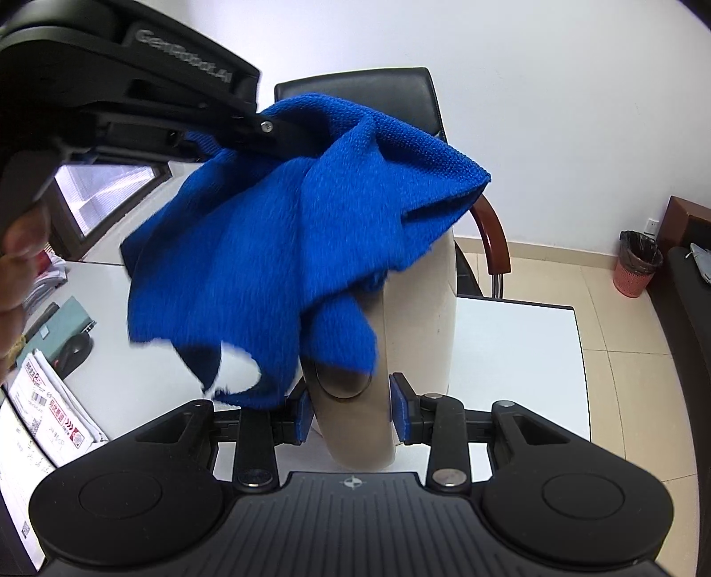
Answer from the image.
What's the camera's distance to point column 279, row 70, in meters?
That's 1.160 meters.
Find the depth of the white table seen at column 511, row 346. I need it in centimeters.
It's roughly 32.4 centimeters from the lens.
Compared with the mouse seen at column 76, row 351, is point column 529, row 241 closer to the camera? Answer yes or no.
no
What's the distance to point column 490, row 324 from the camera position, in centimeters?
I'd estimate 35.0 centimeters.
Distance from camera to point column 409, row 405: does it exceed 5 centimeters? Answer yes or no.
yes
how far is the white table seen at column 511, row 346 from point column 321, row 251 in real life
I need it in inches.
They're about 11.5 inches apart.
